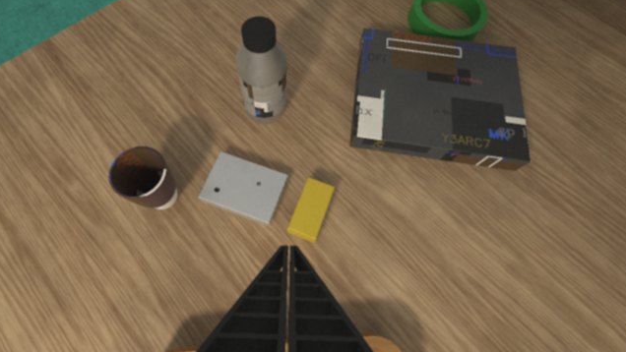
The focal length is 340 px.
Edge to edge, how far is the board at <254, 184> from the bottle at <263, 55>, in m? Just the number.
0.053
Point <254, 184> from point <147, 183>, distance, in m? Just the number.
0.111
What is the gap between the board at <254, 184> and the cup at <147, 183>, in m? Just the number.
0.022
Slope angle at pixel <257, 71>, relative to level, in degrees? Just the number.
64
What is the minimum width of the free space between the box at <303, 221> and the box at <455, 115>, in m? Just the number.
0.059
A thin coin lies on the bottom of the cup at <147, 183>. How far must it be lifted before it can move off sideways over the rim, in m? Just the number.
0.066
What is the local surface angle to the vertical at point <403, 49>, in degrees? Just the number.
90
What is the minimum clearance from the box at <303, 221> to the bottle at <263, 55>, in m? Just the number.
0.083
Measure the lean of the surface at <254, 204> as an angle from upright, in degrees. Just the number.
90
